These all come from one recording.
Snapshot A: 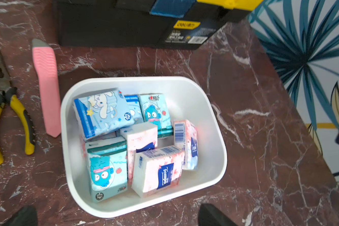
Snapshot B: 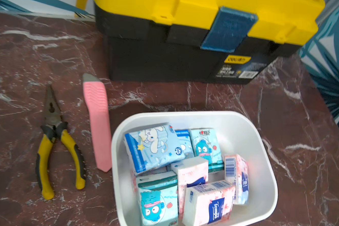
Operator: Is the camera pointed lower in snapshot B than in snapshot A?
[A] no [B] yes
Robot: A
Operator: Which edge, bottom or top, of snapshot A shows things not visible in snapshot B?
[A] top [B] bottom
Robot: B
